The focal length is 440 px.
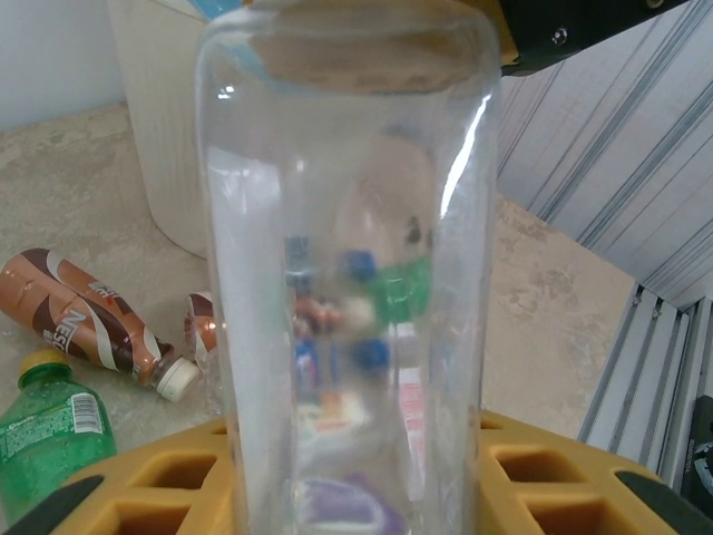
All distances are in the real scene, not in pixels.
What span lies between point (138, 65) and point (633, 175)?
2.119 ft

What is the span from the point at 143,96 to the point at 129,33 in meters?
0.048

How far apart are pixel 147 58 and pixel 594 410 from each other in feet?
1.706

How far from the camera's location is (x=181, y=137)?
0.350 meters

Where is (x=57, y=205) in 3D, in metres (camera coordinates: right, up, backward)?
(-0.313, 0.063, -0.456)

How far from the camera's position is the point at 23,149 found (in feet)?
1.646

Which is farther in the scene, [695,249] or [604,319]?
[695,249]

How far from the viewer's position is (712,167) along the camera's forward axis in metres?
0.568

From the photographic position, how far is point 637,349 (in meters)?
0.540

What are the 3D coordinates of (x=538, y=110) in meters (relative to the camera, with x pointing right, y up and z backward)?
(0.289, 0.238, -0.668)

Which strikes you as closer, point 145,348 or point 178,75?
point 178,75

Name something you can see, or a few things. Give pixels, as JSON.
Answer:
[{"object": "clear bottle", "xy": [345, 279]}]

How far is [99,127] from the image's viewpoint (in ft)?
1.849

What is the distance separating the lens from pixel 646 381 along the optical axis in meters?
0.504

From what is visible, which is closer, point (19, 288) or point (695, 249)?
point (19, 288)

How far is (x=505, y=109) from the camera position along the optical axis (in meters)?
0.698

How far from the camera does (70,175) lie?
492mm

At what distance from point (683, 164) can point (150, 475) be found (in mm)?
728
